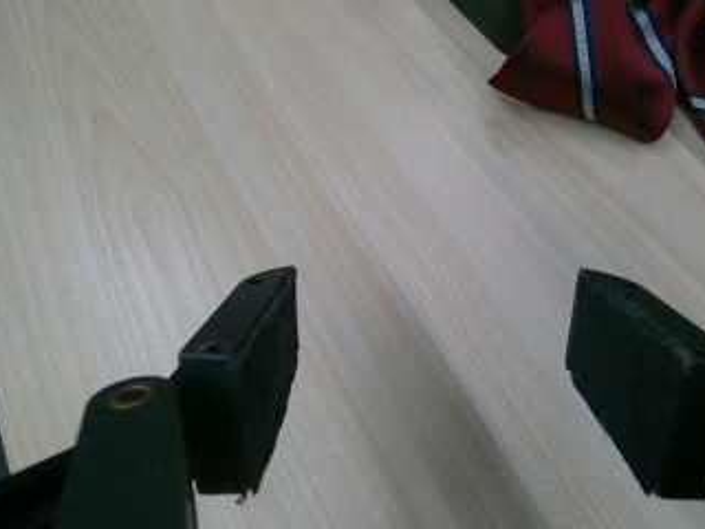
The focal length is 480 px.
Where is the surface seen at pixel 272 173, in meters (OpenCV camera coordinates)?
(-0.031, -0.036, 0.191)

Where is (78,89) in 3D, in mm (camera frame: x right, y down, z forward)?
(-122, -78, 222)

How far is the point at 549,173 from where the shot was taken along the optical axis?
0.176 m

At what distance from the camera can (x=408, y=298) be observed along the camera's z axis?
16.5 cm

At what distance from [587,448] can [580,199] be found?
8.6cm

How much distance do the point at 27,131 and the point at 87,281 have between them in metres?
0.083

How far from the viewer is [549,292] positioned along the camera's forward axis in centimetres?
15.9

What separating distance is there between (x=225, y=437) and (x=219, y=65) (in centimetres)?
18.8

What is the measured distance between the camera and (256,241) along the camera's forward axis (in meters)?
0.181

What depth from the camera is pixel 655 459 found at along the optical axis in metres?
0.069

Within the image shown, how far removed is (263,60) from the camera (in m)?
0.213

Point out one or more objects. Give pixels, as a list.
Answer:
- striped tie (681, 67)

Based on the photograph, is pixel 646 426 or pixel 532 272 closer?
pixel 646 426

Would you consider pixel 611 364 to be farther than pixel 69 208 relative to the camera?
No

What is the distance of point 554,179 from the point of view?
174 millimetres

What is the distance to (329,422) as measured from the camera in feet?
0.505

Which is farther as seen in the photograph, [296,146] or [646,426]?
[296,146]

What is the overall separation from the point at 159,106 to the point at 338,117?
0.079 metres
